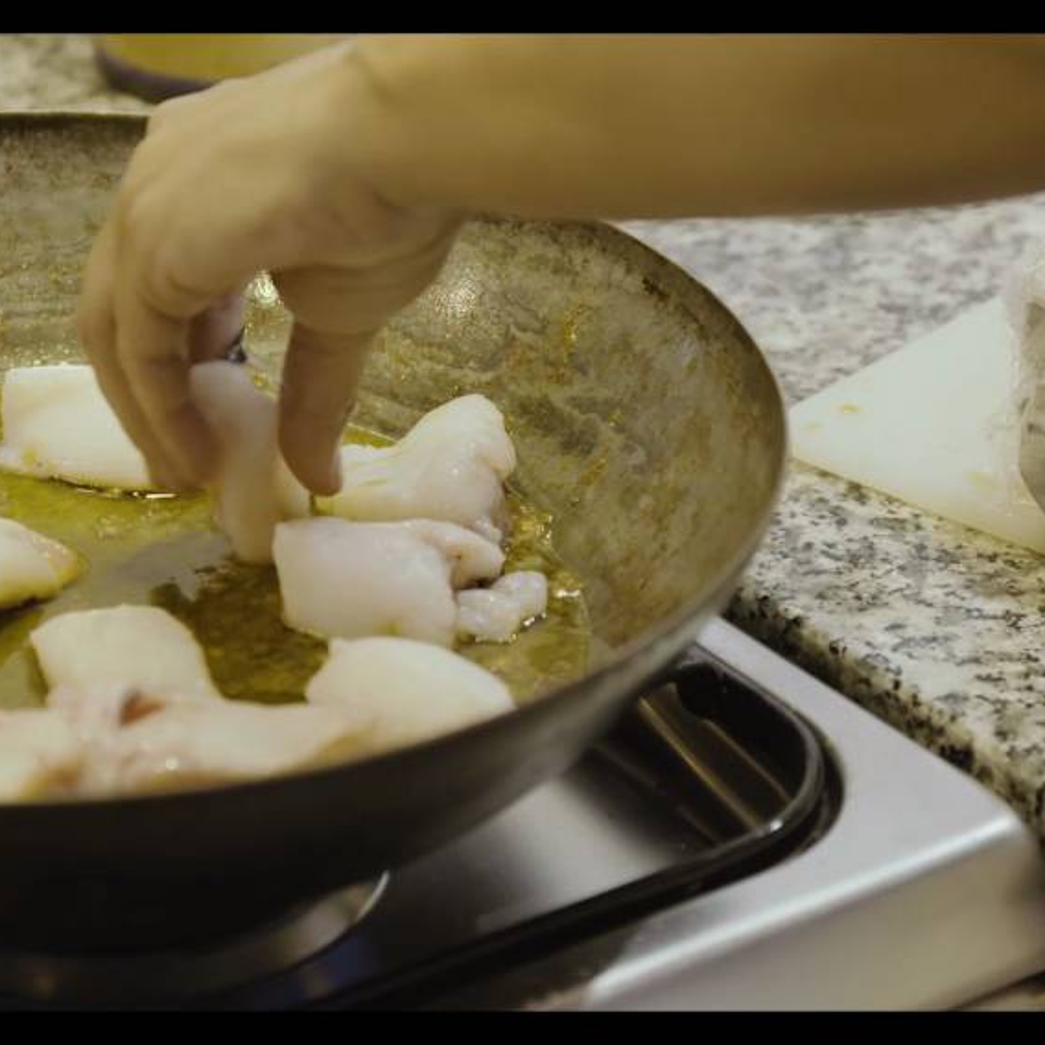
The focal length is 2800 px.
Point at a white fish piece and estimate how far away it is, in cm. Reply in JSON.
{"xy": [216, 745], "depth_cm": 63.7}
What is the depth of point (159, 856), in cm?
57.9
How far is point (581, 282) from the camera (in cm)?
82.9
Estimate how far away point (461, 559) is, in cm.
77.6
